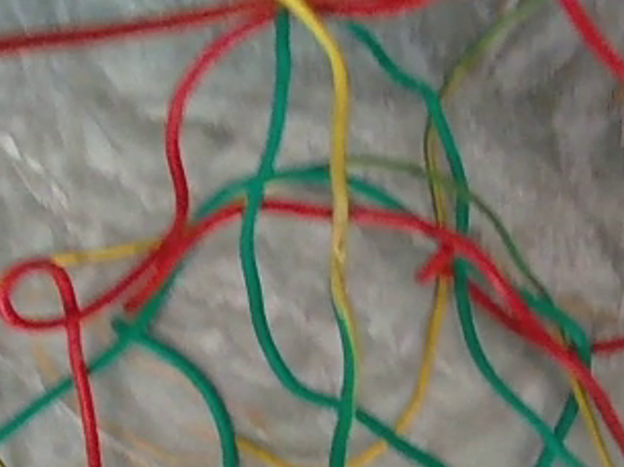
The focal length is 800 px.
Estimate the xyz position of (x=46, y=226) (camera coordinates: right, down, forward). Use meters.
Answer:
(-0.063, -0.002, 0.188)

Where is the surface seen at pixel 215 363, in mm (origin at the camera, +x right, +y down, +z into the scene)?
(-22, 30, 182)

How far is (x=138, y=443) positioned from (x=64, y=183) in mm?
63

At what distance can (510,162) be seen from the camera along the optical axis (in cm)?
18.3

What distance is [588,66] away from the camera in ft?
0.606

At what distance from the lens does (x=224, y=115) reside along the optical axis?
0.189 m

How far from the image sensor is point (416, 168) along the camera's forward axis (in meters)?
0.184

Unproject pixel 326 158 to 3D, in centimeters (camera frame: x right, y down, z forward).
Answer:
(0.3, -1.7, 18.6)

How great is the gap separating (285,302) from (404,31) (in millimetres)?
68

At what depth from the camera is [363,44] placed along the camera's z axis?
0.188 m

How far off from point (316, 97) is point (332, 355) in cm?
6.0

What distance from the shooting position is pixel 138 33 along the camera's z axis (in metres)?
0.192

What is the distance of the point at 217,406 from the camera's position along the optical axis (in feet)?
0.588

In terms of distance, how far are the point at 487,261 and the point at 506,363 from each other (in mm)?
26

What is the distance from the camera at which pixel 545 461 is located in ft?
0.569

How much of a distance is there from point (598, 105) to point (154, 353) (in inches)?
4.55

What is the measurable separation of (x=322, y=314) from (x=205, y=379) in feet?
0.100

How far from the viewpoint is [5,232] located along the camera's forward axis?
0.188m
